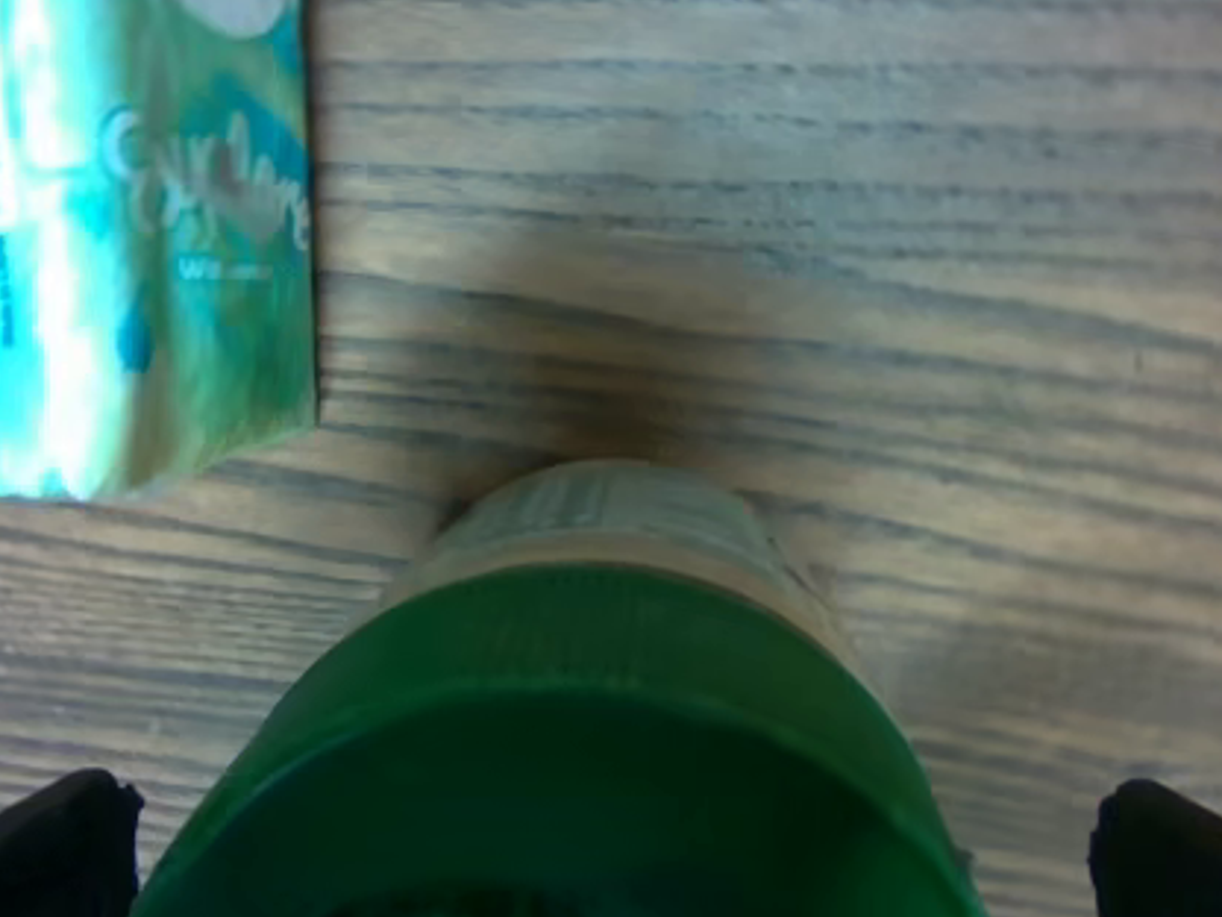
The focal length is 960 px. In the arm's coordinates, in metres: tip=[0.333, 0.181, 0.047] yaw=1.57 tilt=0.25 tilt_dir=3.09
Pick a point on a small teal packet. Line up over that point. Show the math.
Small teal packet: pixel (71, 80)
Where the gripper would land: (637, 636)
Error right in the image ≈ -0.053 m
Error up in the image ≈ 0.071 m
Image right, in the arm's axes = (cos(yaw), sin(yaw)) = (cos(1.57), sin(1.57)) = (0.001, 1.000)
Image up, in the arm's axes = (-sin(yaw), cos(yaw)) = (-1.000, 0.001)
Move = error right × image right + error up × image up = -0.053 × (0.001, 1.000) + 0.071 × (-1.000, 0.001) = (-0.071, -0.053) m
New position = tip + move = (0.333, 0.181) + (-0.071, -0.053) = (0.262, 0.128) m
Distance to move = √((-0.071)² + (-0.053)²) = 0.089 m
Lined up before moving (within 0.02 m)? 0.089 ≥ 0.02, so no
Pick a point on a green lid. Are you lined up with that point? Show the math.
Green lid: pixel (580, 753)
Where the gripper would land: (637, 636)
Error right in the image ≈ -0.004 m
Error up in the image ≈ 0.022 m (as if seen from straight overhead; perspective puts the point's pixel below the landing spot)
Image right, in the arm's axes = (cos(yaw), sin(yaw)) = (cos(1.57), sin(1.57)) = (0.001, 1.000)
Image up, in the arm's axes = (-sin(yaw), cos(yaw)) = (-1.000, 0.001)
Move = error right × image right + error up × image up = -0.004 × (0.001, 1.000) + 0.022 × (-1.000, 0.001) = (-0.022, -0.004) m
New position = tip + move = (0.333, 0.181) + (-0.022, -0.004) = (0.311, 0.177) m
Distance to move = √((-0.022)² + (-0.004)²) = 0.022 m
Lined up (within 0.02 m)? 0.022 ≥ 0.02, so no
